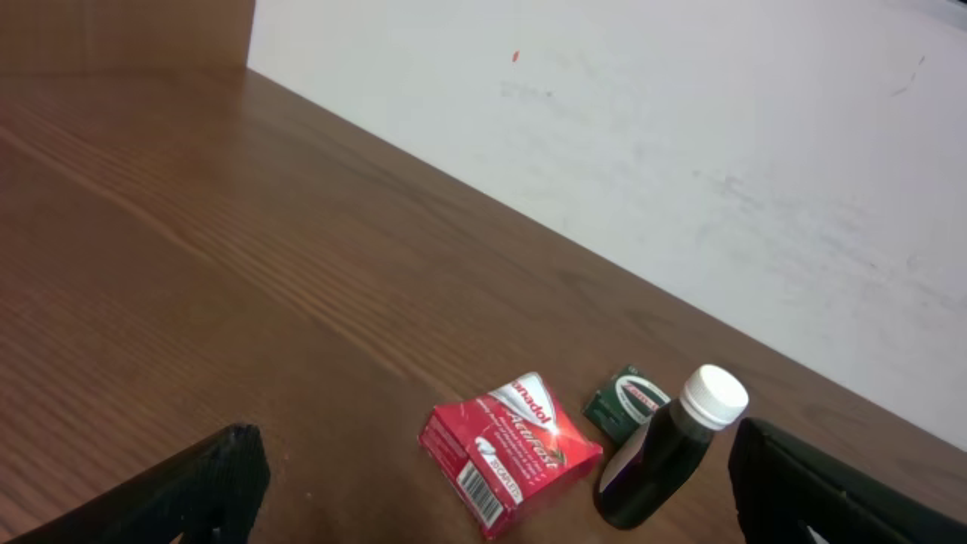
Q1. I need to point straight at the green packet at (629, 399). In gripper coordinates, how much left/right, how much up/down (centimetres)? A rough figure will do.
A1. Right by 11 centimetres, down by 17 centimetres

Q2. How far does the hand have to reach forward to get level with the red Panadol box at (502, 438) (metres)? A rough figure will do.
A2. 0.13 metres

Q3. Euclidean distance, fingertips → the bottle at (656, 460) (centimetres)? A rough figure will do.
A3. 21 centimetres

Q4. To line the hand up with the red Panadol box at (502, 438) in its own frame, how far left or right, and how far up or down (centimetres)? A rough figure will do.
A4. Right by 1 centimetre, then down by 13 centimetres

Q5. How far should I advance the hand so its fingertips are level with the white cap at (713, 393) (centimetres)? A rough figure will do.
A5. 13 centimetres

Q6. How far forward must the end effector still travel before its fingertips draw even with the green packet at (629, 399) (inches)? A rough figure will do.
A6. 8 inches

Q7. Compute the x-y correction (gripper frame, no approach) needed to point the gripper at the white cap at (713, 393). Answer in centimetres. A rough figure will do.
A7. Right by 12 centimetres, down by 10 centimetres

